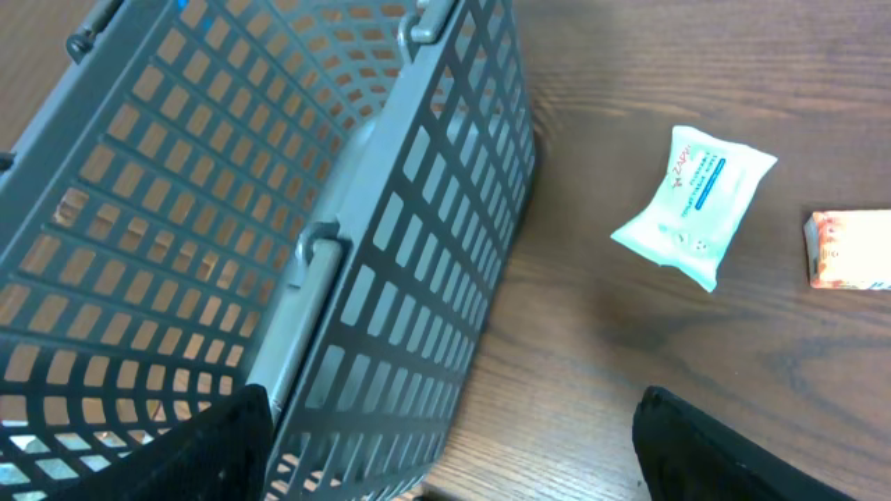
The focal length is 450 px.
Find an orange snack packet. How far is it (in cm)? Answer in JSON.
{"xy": [845, 234], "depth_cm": 31.6}
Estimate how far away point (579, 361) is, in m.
0.382
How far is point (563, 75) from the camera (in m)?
0.497
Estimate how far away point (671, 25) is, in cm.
46.8
